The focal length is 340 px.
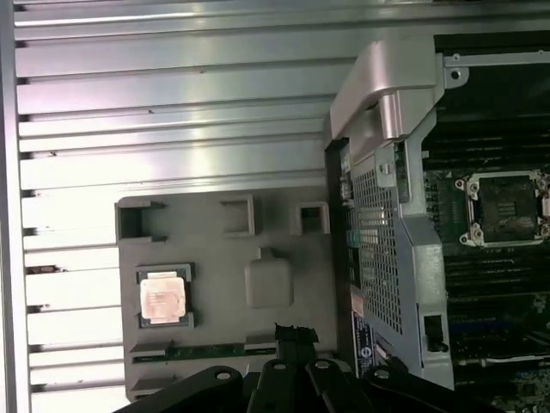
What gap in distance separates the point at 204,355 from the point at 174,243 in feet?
0.37

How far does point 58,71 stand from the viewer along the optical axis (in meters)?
0.36

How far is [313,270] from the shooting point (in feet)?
1.14

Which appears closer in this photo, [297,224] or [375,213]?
[375,213]

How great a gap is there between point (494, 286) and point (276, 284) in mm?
257

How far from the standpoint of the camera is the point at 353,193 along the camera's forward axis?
301 millimetres

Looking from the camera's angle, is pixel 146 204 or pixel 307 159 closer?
pixel 146 204

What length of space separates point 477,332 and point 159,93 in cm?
39.6

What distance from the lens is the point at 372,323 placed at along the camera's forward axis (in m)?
0.27

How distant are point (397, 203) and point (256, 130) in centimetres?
19.7

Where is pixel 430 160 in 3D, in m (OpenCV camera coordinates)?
(0.157, -0.051, 0.340)

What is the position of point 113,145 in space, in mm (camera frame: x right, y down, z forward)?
(-167, -69, 354)

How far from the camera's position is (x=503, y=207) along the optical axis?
34.0cm

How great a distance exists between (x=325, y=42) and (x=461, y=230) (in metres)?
0.24

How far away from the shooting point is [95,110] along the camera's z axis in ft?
1.17

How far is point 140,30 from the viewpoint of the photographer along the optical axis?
36.0 cm

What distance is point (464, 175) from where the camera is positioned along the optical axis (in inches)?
13.43

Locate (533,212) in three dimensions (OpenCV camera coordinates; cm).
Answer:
(26.1, 0.1, 33.9)

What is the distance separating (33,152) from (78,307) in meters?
0.17

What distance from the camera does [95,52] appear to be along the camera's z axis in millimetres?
358

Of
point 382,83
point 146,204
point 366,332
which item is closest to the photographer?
point 382,83

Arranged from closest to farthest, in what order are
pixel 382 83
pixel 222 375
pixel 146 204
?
1. pixel 222 375
2. pixel 382 83
3. pixel 146 204

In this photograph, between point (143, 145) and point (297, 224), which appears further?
point (143, 145)
